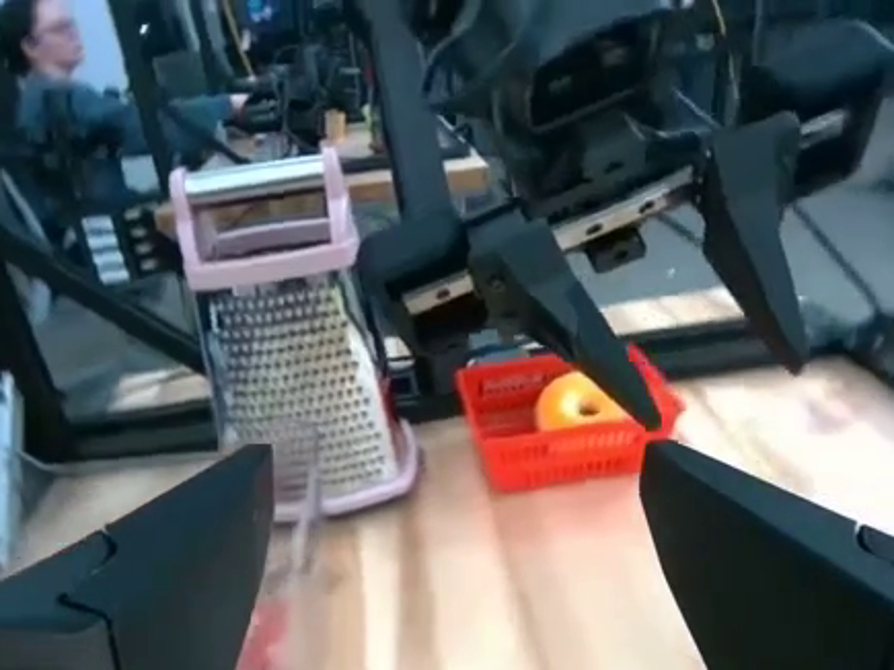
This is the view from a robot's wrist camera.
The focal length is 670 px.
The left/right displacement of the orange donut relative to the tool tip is one hundred seventeen millimetres to the right.
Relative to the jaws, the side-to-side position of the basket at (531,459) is seventy-eight millimetres to the right.
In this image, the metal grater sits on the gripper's left.
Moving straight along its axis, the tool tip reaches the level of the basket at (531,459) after three hundred forty-eight millimetres.
